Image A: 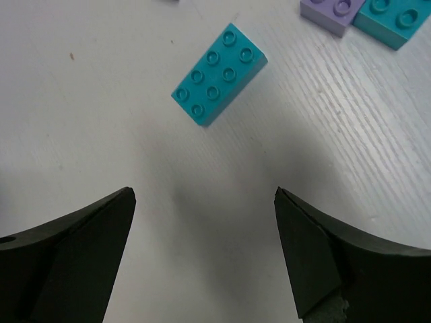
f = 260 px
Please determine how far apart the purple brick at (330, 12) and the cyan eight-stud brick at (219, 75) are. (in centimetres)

7.4 centimeters.

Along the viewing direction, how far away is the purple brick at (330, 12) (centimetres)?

15.0 centimeters.

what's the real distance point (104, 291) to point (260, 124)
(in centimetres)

13.9 centimeters.

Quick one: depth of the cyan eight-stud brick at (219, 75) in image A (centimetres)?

17.5 centimeters.

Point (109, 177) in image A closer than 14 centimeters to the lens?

No.

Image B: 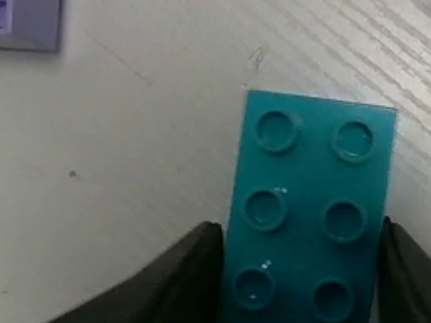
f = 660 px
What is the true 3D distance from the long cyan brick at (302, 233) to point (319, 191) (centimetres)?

0.9 centimeters.

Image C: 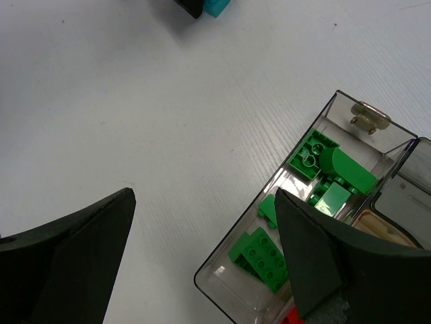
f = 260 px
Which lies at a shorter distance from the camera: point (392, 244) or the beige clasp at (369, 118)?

Point (392, 244).

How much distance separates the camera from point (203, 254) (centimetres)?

30.5 centimeters.

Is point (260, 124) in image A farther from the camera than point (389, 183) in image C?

No.

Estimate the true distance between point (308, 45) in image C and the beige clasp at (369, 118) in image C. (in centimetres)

13.2 centimeters.

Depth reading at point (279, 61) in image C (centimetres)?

33.0 centimeters.

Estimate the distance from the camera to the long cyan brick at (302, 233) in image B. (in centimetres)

12.9 centimeters.

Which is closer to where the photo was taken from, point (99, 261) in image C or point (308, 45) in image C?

Point (99, 261) in image C.

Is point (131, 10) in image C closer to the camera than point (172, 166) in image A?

No.

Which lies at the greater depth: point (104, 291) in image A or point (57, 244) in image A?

Point (104, 291) in image A.

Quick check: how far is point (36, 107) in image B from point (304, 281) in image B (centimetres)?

8.0 centimeters.

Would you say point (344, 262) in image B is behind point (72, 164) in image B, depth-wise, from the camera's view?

No.

